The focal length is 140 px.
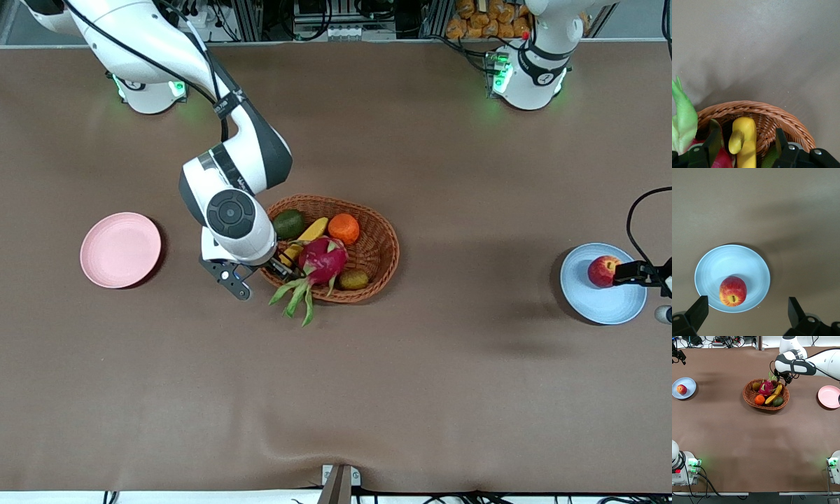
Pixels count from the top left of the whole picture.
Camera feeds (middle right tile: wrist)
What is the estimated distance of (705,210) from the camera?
13.13 inches

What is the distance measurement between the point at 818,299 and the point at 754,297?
203 mm

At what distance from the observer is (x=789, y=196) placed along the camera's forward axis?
1.095ft

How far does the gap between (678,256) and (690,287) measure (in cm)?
9.5

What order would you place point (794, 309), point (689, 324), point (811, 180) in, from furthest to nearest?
point (811, 180) > point (794, 309) > point (689, 324)

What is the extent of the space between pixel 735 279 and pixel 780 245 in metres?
0.15

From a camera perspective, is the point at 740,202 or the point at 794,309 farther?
the point at 740,202

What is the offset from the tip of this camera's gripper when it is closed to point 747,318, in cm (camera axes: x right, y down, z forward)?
(-1.8, 14.4, 25.8)

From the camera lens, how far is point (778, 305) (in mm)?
414

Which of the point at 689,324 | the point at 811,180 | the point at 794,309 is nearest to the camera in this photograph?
the point at 689,324

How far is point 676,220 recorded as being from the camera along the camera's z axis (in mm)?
337

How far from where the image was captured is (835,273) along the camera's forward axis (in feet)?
1.29

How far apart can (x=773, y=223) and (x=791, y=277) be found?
0.16 metres

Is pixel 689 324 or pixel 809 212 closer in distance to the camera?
pixel 689 324

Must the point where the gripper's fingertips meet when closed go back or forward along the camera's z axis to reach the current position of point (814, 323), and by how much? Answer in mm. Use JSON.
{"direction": "back", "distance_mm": 63}

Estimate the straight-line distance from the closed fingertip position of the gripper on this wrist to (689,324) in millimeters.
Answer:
77

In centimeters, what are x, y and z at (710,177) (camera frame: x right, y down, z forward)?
(-10.5, -17.2, 31.6)

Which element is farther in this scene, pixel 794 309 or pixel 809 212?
pixel 809 212

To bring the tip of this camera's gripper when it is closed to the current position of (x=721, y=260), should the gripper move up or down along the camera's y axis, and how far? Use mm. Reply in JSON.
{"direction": "up", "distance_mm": 40}

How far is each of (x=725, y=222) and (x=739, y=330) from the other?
340 millimetres

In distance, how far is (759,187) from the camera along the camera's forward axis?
1.067ft

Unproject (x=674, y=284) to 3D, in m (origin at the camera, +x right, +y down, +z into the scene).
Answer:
(-0.230, 0.092, 0.381)

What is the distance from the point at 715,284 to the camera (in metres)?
0.38

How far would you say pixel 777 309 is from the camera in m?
0.42

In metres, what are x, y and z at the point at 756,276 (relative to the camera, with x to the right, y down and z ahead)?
(0.001, 0.069, 0.377)

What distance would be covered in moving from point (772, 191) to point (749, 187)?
0.06 meters

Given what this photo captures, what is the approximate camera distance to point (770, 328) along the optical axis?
436 millimetres
